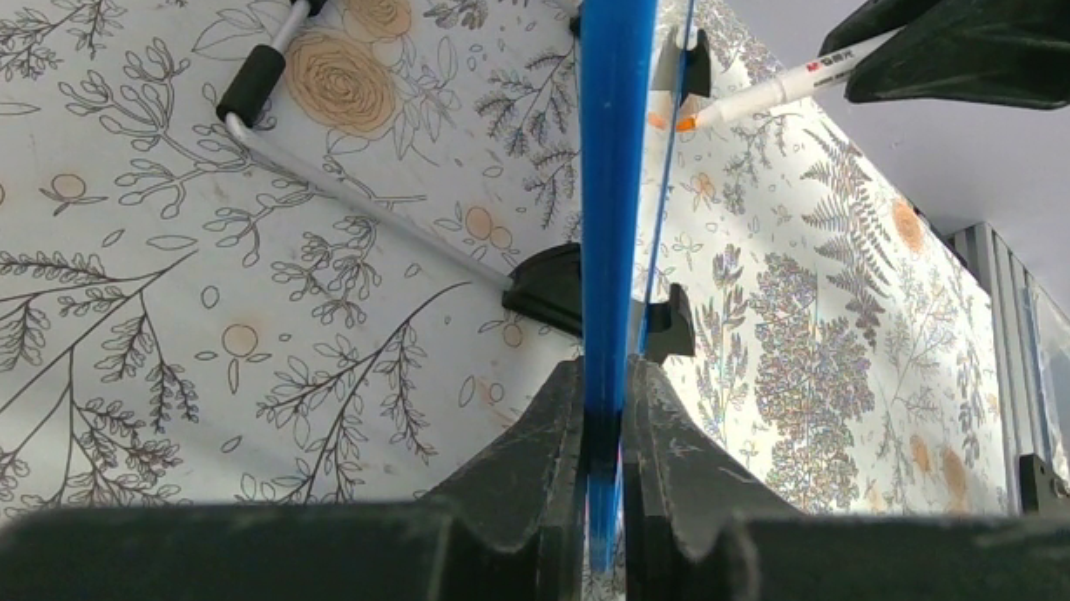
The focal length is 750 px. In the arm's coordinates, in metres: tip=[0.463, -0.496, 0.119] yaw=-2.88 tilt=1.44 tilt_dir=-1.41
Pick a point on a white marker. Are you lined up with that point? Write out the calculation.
White marker: pixel (823, 74)
Going straight down, the gripper lands at: (391, 483)
Offset right in the image: about 0.066 m
Offset up in the image: about 0.114 m
Image right, in the arm's axes = (cos(yaw), sin(yaw)) = (cos(-2.88), sin(-2.88)) = (-0.966, -0.259)
Image up, in the arm's axes = (-sin(yaw), cos(yaw)) = (0.259, -0.966)
Move = offset right * image right + offset up * image up = 0.066 * (-0.966, -0.259) + 0.114 * (0.259, -0.966) = (-0.034, -0.127) m
New position = tip + move = (0.463, -0.496) + (-0.034, -0.127) = (0.429, -0.623) m
Length of the move = sqrt((-0.034)^2 + (-0.127)^2) = 0.131 m
Lined up (within 0.02 m)? 0.131 >= 0.02, so no
